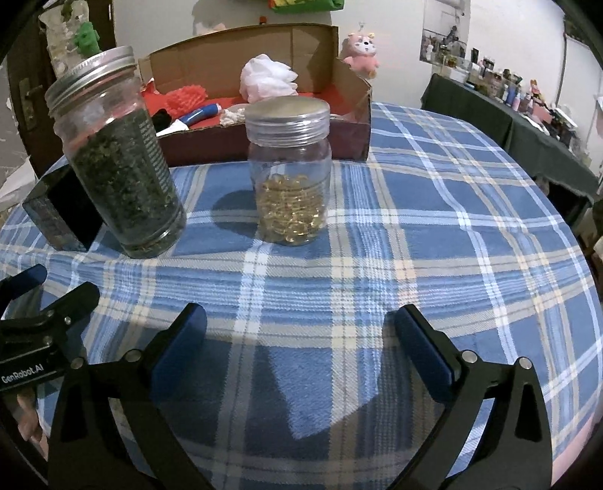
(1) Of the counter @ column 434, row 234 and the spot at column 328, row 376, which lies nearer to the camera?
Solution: The spot at column 328, row 376
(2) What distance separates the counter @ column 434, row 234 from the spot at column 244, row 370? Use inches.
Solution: 5.6 in
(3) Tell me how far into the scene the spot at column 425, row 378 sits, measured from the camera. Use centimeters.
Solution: 7.2 cm
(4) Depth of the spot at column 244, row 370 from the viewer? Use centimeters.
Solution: 9.2 cm
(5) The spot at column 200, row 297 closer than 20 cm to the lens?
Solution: Yes
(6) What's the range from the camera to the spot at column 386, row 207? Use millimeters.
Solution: 159 mm
